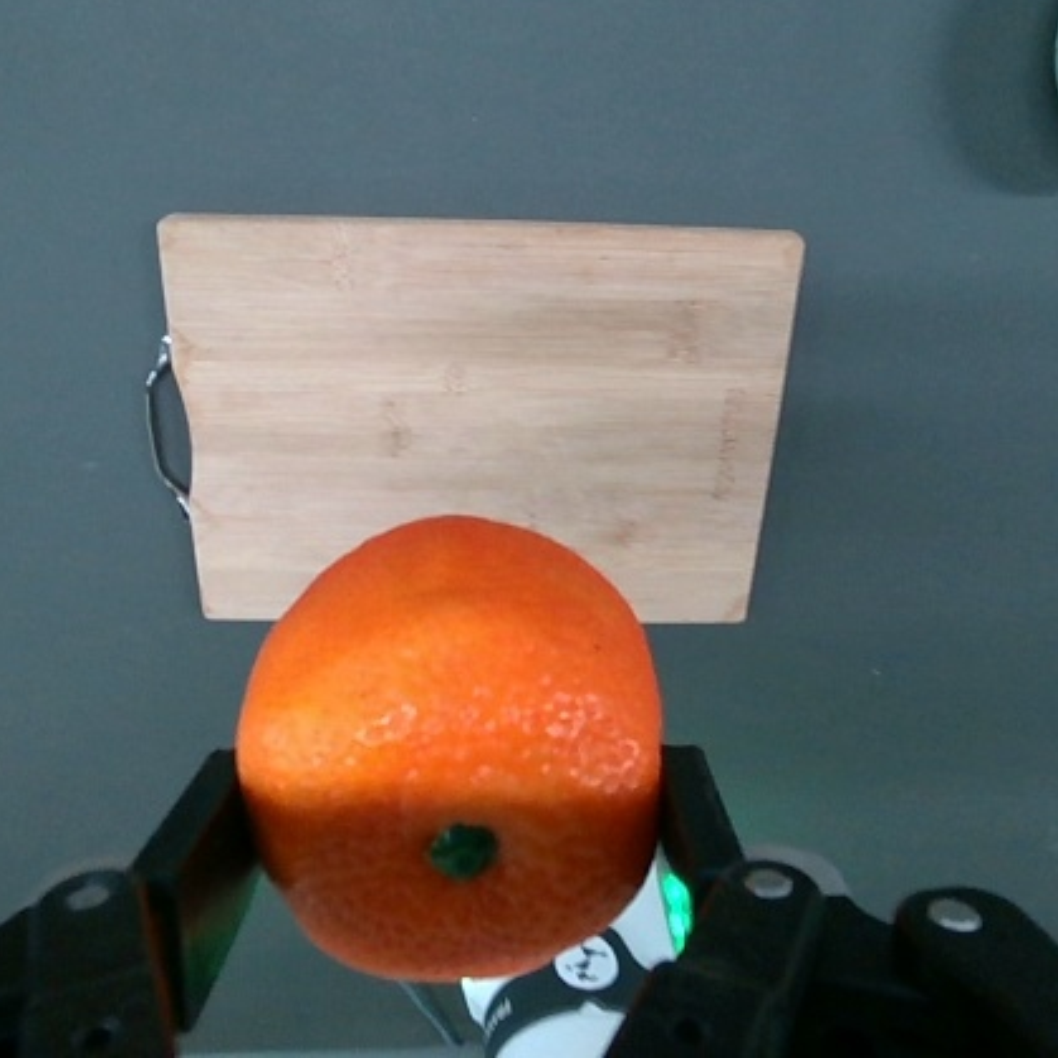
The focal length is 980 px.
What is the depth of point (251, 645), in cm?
60.8
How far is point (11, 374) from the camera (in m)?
0.53
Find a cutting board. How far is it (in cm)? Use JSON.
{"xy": [571, 382], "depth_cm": 53.3}
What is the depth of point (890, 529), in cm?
59.4
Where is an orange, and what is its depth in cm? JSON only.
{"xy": [453, 715], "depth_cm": 12.8}
